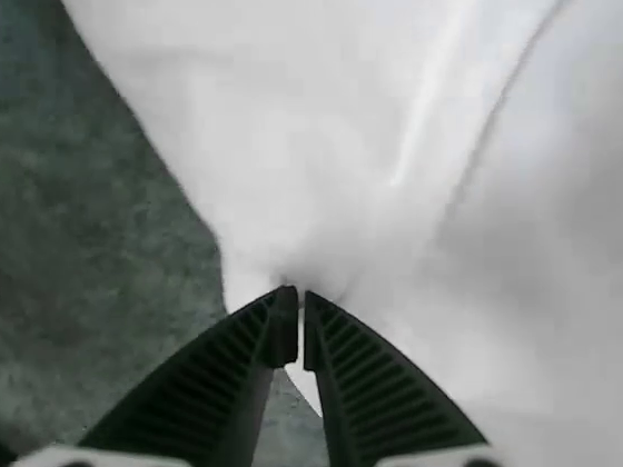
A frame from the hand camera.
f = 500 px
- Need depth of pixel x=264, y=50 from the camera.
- 4.9 inches.
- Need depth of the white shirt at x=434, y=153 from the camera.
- 5.2 inches.
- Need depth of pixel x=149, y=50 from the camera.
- 5.0 inches.
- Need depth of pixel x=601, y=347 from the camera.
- 6.4 inches.
